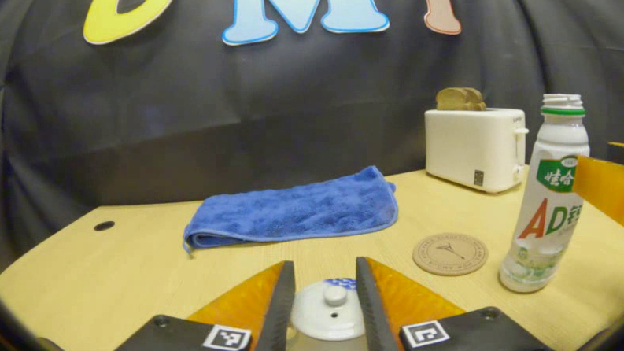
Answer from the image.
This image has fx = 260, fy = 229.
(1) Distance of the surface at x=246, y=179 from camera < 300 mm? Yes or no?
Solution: No.
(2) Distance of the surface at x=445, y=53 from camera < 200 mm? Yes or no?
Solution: No.
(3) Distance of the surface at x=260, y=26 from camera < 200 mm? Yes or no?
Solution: No.
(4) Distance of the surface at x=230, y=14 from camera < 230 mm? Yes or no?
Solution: No.
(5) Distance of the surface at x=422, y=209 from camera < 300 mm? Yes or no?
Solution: No.
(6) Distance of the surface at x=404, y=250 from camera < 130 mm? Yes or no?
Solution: No.
